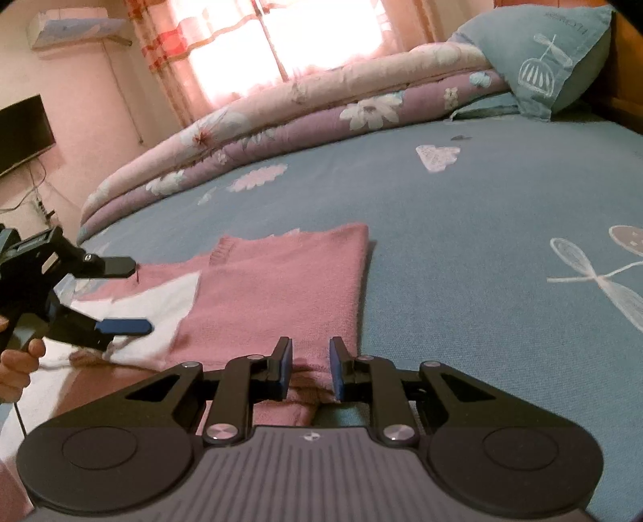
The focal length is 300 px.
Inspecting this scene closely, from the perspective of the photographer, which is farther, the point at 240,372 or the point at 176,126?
the point at 176,126

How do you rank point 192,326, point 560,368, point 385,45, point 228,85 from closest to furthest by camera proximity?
point 560,368
point 192,326
point 385,45
point 228,85

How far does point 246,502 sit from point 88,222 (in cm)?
148.1

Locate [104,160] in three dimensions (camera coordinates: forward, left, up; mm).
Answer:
(1708, 1557, 866)

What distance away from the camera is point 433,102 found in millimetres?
599

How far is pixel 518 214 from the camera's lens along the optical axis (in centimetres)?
22.7

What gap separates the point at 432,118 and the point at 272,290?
0.65m

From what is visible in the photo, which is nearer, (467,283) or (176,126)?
(467,283)

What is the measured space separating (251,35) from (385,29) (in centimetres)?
95.7

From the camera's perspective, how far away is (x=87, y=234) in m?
1.09

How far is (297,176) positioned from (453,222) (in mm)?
351

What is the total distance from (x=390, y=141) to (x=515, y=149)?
0.885ft

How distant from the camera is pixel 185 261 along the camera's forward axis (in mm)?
378

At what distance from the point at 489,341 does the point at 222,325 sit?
0.18 metres

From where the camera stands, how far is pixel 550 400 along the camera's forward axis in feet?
0.34

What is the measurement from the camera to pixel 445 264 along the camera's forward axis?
0.21m

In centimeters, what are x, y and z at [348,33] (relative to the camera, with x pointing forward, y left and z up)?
(155.4, -24.3, 168.5)

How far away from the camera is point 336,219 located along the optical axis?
332mm

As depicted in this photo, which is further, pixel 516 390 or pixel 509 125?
pixel 509 125

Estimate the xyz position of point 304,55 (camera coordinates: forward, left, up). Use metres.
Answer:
(1.700, 0.067, 1.566)

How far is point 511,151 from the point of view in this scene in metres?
0.34

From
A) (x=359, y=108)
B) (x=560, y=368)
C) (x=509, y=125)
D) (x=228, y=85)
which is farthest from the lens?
(x=228, y=85)

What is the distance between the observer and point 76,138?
4.756ft
